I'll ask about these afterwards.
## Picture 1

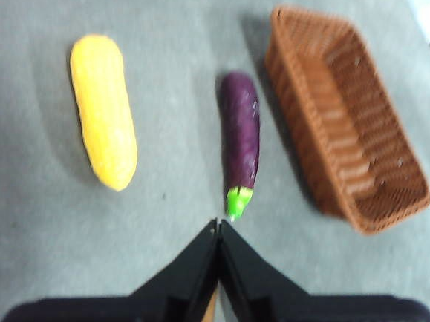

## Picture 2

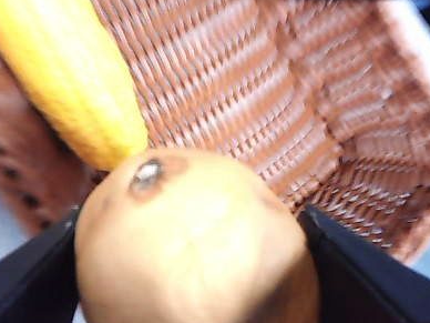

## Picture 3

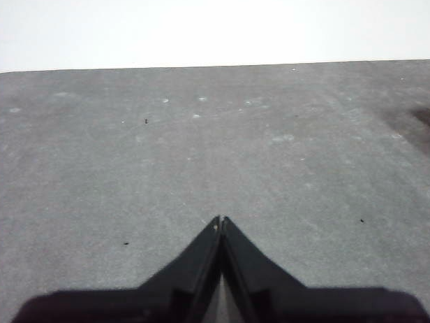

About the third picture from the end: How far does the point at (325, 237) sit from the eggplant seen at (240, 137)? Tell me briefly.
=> They're about 17.0 cm apart.
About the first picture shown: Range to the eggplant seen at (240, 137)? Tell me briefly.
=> Its depth is about 34.7 cm.
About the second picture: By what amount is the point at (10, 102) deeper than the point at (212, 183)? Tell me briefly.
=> Something like 13.1 cm.
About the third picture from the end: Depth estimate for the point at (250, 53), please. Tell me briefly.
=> It's about 44.5 cm away.
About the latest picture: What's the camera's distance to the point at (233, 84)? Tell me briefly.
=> The camera is 61.0 cm from the point at (233, 84).
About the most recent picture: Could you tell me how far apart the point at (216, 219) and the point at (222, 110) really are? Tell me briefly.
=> Around 38.9 cm, point to point.
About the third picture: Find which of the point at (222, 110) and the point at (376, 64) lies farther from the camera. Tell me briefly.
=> The point at (376, 64) is farther.
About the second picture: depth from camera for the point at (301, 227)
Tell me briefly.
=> The depth is 12.4 cm.
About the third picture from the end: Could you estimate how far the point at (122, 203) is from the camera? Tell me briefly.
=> Somewhere near 28.5 cm.
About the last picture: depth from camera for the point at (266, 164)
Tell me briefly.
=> That's 37.7 cm.
